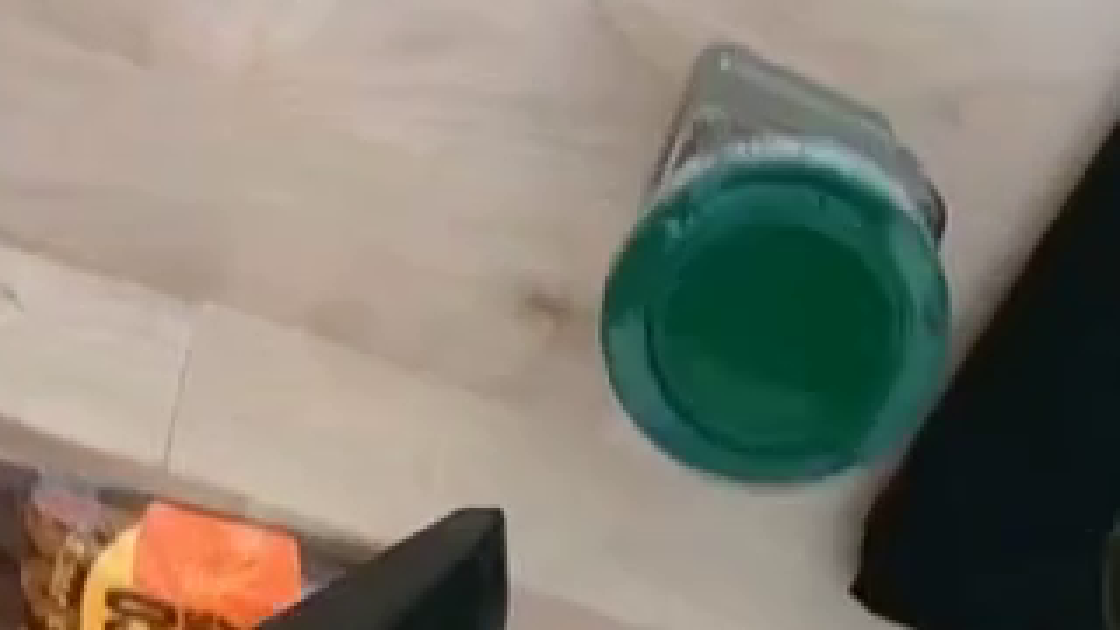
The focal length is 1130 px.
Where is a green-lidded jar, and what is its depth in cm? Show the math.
Pixel: (775, 313)
Opposite edges: (638, 225), (946, 351)
Span in pixels = sqrt((946 - 638)^2 + (351 - 225)^2) = 333 px
Physical span ≈ 4.2 cm
Depth = focal length * physical span / span in pixels = 1130 * 4.2 / 333 = 14.3 cm
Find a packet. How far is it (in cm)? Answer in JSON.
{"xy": [127, 582], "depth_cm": 27.7}
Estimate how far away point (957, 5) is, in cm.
23.0
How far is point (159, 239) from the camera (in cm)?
25.3
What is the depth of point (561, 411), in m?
0.265
